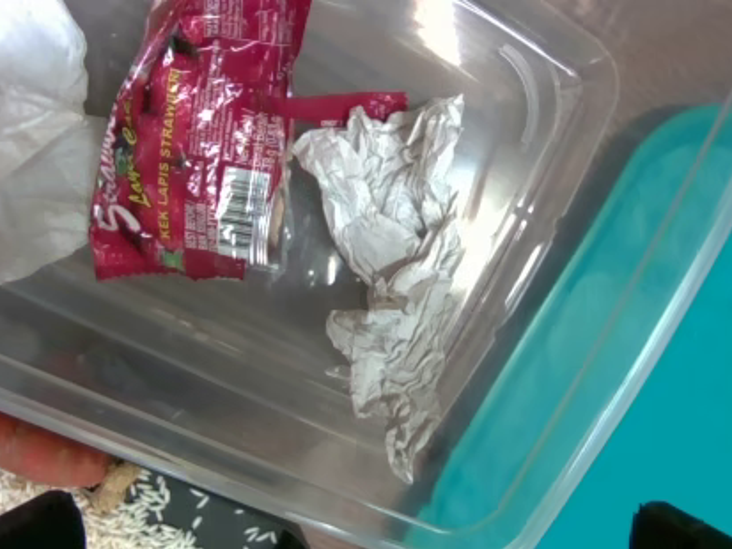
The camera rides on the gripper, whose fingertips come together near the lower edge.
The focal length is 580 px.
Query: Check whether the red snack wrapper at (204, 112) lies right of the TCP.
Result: no
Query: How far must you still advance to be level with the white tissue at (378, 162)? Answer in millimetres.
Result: about 142mm
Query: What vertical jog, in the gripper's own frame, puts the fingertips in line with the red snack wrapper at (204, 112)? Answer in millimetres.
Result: up by 50mm
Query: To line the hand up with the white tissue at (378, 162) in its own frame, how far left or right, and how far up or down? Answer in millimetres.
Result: right by 8mm / up by 32mm
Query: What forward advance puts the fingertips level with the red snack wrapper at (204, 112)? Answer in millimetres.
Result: about 138mm
